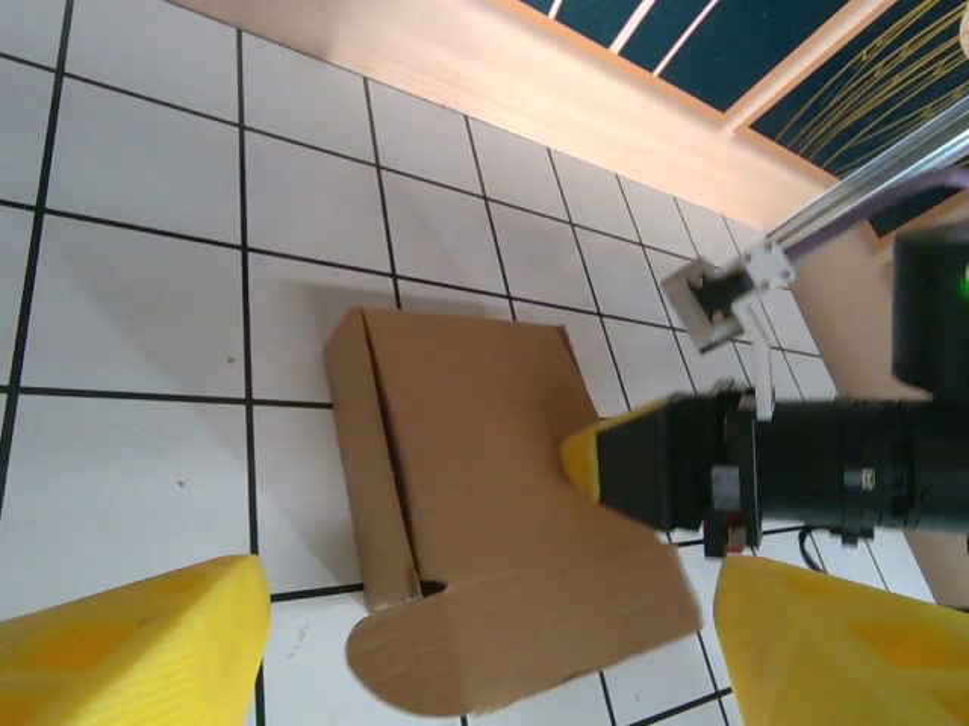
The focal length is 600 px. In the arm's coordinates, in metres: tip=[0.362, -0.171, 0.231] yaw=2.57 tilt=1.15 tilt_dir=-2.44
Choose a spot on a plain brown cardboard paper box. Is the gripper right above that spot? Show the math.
Plain brown cardboard paper box: pixel (456, 409)
Spot straight below the gripper: (189, 697)
Gap right in the image ≈ 0.083 m
Gap up in the image ≈ 0.133 m
Image right, in the arm's axes = (cos(yaw), sin(yaw)) = (cos(2.57), sin(2.57)) = (-0.841, 0.541)
Image up, in the arm's axes = (-sin(yaw), cos(yaw)) = (-0.541, -0.841)
Move = gap right × image right + gap up × image up = 0.083 × (-0.841, 0.541) + 0.133 × (-0.541, -0.841) = (-0.142, -0.067) m
New position = tip + move = (0.362, -0.171) + (-0.142, -0.067) = (0.220, -0.238) m
Length of the move = √((-0.142)² + (-0.067)²) = 0.157 m
Lined up (within 0.02 m)? 0.157 ≥ 0.02, so no
